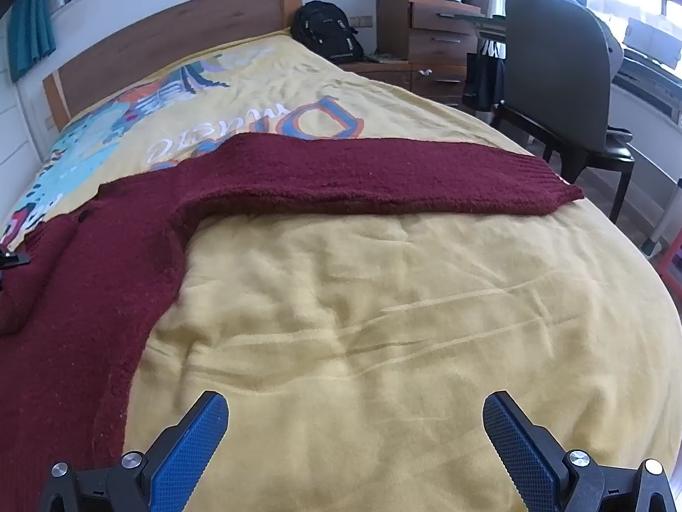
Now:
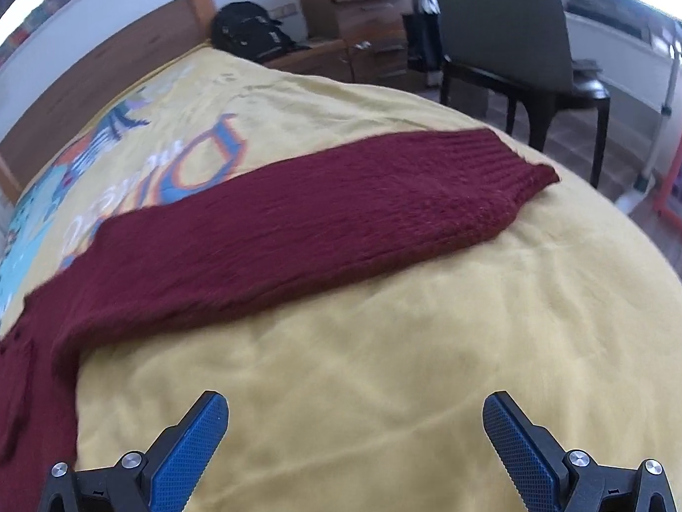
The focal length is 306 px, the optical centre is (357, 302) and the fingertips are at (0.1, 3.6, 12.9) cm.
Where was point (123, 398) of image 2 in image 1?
[260, 254]
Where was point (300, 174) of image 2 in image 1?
[421, 150]
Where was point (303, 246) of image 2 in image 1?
[436, 186]
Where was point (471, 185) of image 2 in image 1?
[532, 185]
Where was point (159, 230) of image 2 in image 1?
[301, 152]
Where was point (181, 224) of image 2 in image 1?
[324, 153]
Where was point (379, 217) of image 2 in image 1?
[481, 185]
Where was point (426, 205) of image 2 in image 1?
[507, 187]
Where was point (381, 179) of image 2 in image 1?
[477, 168]
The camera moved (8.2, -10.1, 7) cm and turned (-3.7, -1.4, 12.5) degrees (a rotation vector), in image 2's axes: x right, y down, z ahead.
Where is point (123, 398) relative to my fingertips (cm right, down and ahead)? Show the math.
Match in image 1: (260, 254)
Lens distortion: too large to triangulate
Depth ≈ 15.2 cm
Right of the camera ≈ -15.7 cm
Down from the camera ≈ 6.4 cm
From the fingertips = (right, down, depth) − fingertips = (-15.7, 6.4, 15.2) − (0.1, 3.6, 12.9) = (-15.8, 2.8, 2.3) cm
Between the fingers? no
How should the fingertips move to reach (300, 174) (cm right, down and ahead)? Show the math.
Match in image 1: (421, 150)
Lens distortion: too large to triangulate
Depth ≈ 22.3 cm
Right of the camera ≈ -4.5 cm
Down from the camera ≈ -10.1 cm
From the fingertips = (right, down, depth) − fingertips = (-4.5, -10.1, 22.3) − (0.1, 3.6, 12.9) = (-4.6, -13.7, 9.4) cm
Between the fingers? no
